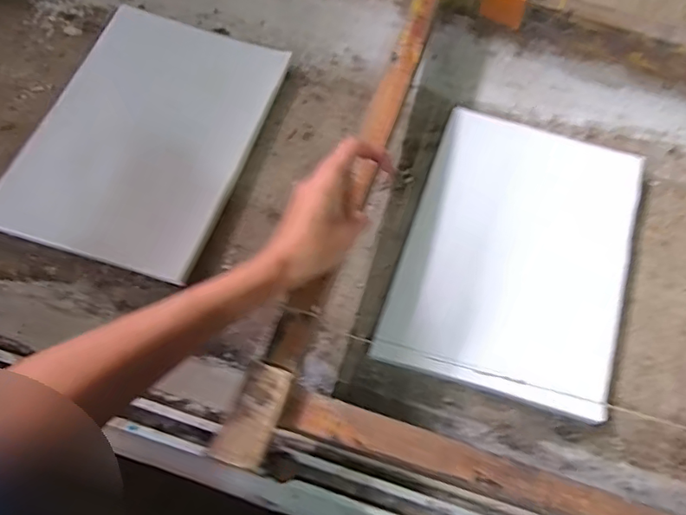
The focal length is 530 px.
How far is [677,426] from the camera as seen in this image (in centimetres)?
43.7

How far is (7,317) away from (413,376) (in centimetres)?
36.1

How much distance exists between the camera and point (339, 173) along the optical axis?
0.410 meters

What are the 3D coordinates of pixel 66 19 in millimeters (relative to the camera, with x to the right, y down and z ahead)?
(-303, -263, 630)

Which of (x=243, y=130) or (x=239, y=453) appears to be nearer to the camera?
(x=239, y=453)

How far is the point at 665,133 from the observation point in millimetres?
542

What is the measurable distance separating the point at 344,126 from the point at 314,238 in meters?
0.215

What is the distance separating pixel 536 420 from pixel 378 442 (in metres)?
0.162

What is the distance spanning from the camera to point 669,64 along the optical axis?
53.7 centimetres

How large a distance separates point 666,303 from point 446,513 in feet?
0.921

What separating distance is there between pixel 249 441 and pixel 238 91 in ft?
1.150

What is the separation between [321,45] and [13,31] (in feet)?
1.094

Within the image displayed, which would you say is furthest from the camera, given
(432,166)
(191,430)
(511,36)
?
(511,36)

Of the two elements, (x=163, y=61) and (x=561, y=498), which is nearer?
(x=561, y=498)

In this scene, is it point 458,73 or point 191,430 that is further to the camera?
point 458,73

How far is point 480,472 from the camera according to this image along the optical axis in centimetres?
36.3

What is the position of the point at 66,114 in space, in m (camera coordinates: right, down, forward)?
(-0.267, -0.139, 0.555)

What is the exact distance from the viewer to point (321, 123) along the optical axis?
570mm

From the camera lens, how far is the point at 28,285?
1.688 ft

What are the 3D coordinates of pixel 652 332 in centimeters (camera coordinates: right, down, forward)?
(28.6, 6.9, 46.5)

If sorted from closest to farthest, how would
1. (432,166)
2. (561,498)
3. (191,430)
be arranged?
1. (561,498)
2. (191,430)
3. (432,166)

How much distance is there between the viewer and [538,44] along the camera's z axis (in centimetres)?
59.1

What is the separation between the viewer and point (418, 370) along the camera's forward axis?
45.8 centimetres
